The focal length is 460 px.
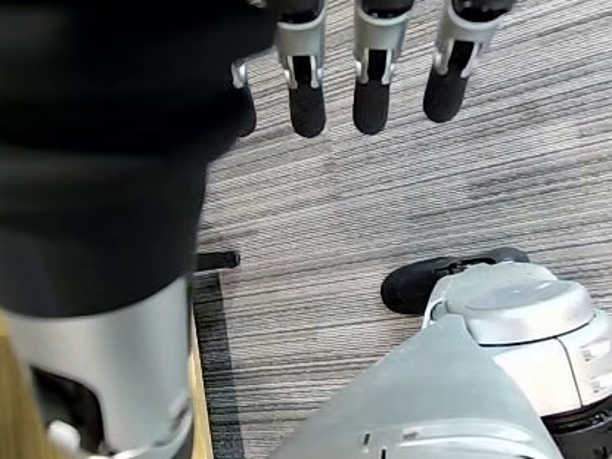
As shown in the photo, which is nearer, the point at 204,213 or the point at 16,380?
the point at 16,380

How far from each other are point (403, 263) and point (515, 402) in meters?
0.457

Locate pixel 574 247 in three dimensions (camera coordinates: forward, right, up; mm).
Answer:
(540, 301, -19)

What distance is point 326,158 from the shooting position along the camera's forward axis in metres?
0.648

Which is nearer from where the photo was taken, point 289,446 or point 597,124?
point 289,446

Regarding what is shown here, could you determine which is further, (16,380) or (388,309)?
(388,309)

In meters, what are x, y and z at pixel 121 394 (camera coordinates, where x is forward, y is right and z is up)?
(0.060, -0.024, -0.021)

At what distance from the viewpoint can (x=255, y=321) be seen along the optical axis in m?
0.689

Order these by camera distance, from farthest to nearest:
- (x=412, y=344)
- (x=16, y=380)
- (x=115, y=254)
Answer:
1. (x=16, y=380)
2. (x=412, y=344)
3. (x=115, y=254)

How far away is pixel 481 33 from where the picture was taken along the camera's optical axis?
12.0 centimetres

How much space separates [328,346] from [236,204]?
9.74 inches

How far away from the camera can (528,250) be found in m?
0.556

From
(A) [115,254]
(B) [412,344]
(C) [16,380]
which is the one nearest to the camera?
(A) [115,254]

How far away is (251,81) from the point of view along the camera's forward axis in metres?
0.694

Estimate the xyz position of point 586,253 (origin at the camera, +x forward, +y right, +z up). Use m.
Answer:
(0.536, 0.312, -0.026)

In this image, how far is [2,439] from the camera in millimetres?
471

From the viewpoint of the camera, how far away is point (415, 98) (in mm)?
604

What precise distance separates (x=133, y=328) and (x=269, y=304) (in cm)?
63.1

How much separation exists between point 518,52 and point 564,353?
43.3 cm

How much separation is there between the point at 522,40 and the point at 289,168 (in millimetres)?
329

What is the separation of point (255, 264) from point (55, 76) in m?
0.651

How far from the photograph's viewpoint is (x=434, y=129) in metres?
0.595

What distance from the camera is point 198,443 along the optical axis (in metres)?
0.606
